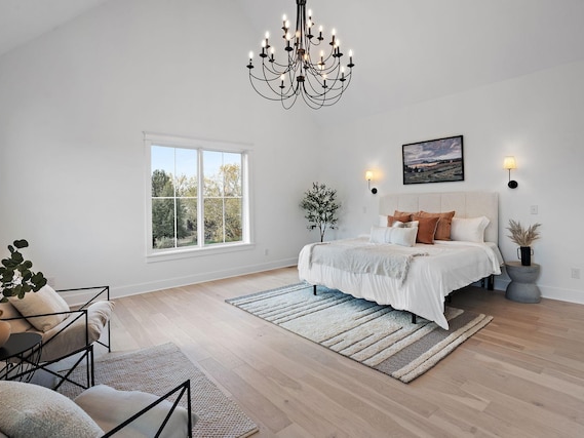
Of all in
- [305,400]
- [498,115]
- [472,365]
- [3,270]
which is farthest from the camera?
[498,115]

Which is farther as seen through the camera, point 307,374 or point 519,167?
point 519,167

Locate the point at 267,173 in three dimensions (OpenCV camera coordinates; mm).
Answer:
(-446, -809, 5816)

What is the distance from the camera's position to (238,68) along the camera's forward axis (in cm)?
530

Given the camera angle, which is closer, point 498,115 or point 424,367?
point 424,367

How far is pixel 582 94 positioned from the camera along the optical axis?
372 centimetres

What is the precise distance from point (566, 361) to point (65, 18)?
5775 millimetres

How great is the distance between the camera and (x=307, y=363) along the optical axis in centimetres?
247

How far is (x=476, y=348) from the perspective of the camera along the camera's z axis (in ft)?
8.73

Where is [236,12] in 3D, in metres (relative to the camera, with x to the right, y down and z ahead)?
(-0.90, -3.32, 5.22)

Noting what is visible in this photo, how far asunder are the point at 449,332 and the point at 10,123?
4.94 meters

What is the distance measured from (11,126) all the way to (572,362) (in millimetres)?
5599

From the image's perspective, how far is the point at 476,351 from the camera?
261cm

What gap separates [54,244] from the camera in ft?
12.3

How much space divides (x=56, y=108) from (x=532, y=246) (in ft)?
19.7

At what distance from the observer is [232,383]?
7.25ft

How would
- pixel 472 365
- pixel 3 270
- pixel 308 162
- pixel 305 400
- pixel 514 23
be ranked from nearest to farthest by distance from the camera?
pixel 3 270 → pixel 305 400 → pixel 472 365 → pixel 514 23 → pixel 308 162

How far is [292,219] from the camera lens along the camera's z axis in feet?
20.4

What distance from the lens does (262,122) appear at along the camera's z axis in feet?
18.7

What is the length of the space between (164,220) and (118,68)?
6.79 feet

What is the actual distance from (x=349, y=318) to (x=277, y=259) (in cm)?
282

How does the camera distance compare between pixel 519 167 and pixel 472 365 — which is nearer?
pixel 472 365

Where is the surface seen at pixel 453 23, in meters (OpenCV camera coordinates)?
(1.93, -2.36, 3.93)
